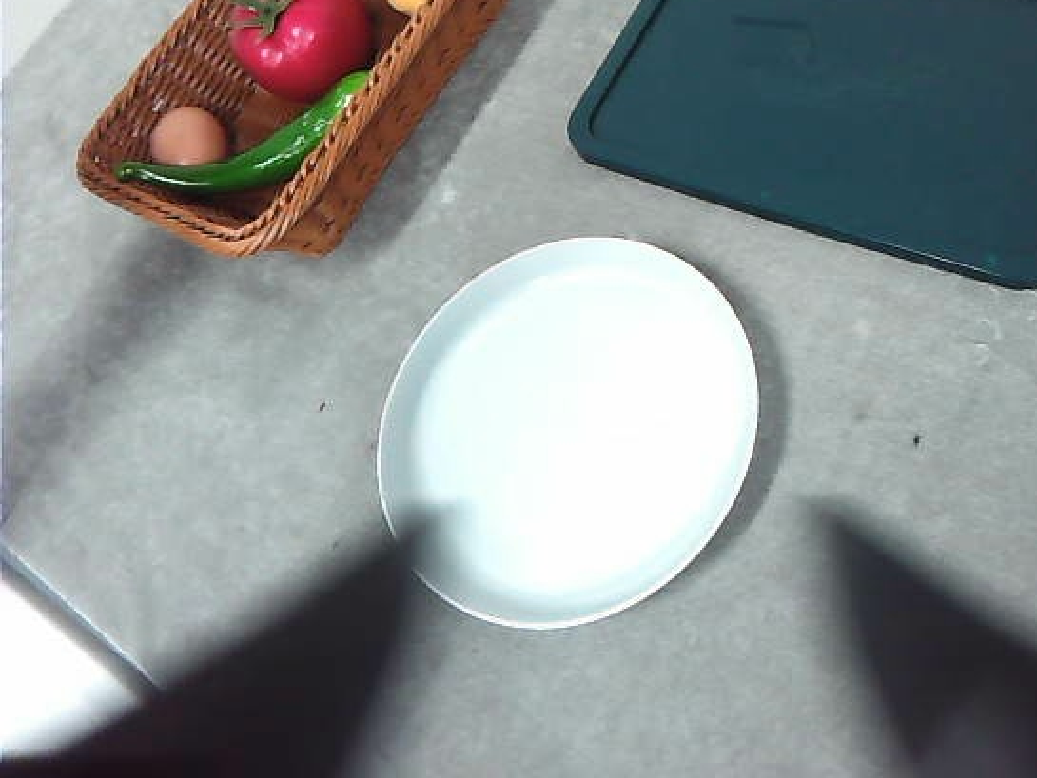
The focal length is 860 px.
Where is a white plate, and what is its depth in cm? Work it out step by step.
Pixel: (573, 425)
Opposite edges: (436, 512), (742, 328)
Size in the image = sqrt((742 - 436)^2 + (512 - 328)^2) = 357 px
Real size: about 16.9 cm
Distance = focal length * real size / size in the image = 860 * 16.9 / 357 = 40.7 cm
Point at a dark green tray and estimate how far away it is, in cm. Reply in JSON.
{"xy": [885, 94], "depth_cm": 43.3}
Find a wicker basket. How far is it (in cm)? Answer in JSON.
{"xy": [448, 29], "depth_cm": 50.9}
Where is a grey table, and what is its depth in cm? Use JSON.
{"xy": [990, 438], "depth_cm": 34.9}
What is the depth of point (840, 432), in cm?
36.9
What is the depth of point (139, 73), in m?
0.529
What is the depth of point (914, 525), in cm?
34.4
